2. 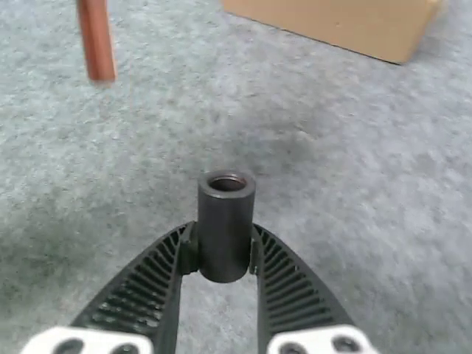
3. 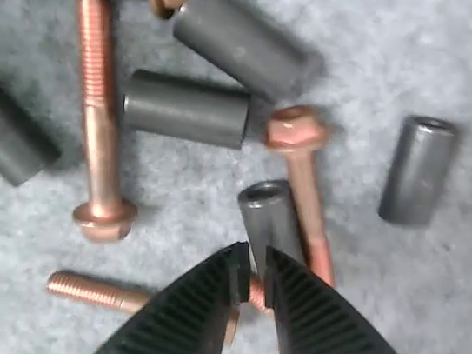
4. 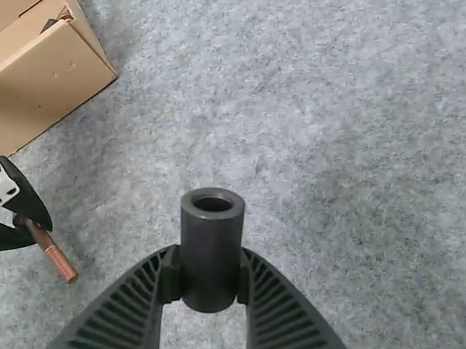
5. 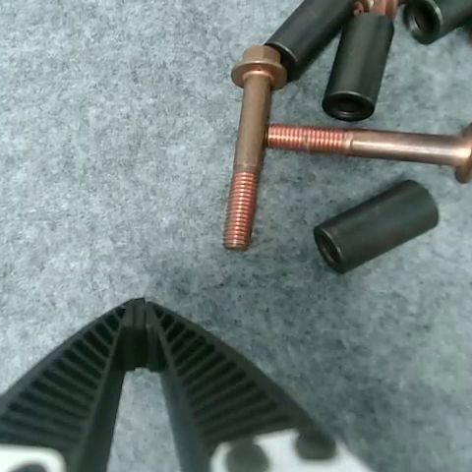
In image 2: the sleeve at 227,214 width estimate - 0.8 inches.
